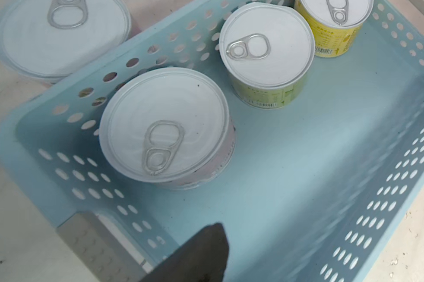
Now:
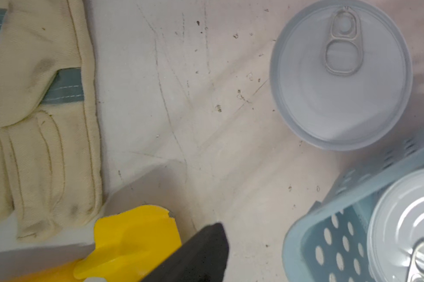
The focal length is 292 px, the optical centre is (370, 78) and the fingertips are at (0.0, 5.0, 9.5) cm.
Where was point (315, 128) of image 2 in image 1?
[38, 68]
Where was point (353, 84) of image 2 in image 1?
[77, 33]
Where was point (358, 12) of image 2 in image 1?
out of view
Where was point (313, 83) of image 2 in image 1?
[38, 37]
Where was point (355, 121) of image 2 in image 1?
[78, 57]
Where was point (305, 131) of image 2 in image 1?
[27, 72]
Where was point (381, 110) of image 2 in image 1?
[101, 45]
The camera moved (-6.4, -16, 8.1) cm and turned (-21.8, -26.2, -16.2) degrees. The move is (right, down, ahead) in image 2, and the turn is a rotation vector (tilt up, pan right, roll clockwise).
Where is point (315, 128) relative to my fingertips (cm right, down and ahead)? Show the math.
In image 1: (38, 68)
Lens distortion: small
Without the rotation = (38, 68) rotated by (21.8, 26.2, 16.2) degrees = (253, -91)
Shift in y = -91 − 128 = -219 px
Pixels from centre = -91 − 78 = -169 px
Depth = (focal length × move down − pixels from centre × move ahead) / shift = (292 × (-16) − (-169) × 8.1) / (-219) = (-4672 − (-1368.9)) / (-219) = -3303.1 / (-219) = 15.1 cm
Right of the camera = (x − centre x) × depth / focal length = (315 − 370) × 15.1 / 292 = -2.8 cm
Down from the camera = (y − centre y) × depth / focal length = (128 − 78) × 15.1 / 292 = 2.6 cm
From the fingertips = (right, down, depth) − fingertips = (-2.8, 2.6, 15.1) − (0.0, 5.0, 9.5) = (-2.8, -2.4, 5.6) cm
Would closing now pinch that exact spot? no
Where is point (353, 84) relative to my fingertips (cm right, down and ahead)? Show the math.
In image 1: (77, 33)
Lens distortion: small
Without the rotation = (77, 33) rotated by (21.8, 26.2, 16.2) degrees = (278, -121)
Shift in y = -121 − 84 = -205 px
Pixels from centre = -121 − 78 = -199 px
Depth = (focal length × move down − pixels from centre × move ahead) / shift = (292 × (-16) − (-199) × 8.1) / (-205) = (-4672 − (-1611.9)) / (-205) = -3060.1 / (-205) = 14.9 cm
Right of the camera = (x − centre x) × depth / focal length = (353 − 370) × 14.9 / 292 = -0.9 cm
Down from the camera = (y − centre y) × depth / focal length = (84 − 78) × 14.9 / 292 = 0.3 cm
From the fingertips = (right, down, depth) − fingertips = (-0.9, 0.3, 14.9) − (0.0, 5.0, 9.5) = (-0.9, -4.7, 5.4) cm
Would closing now pinch that exact spot? no
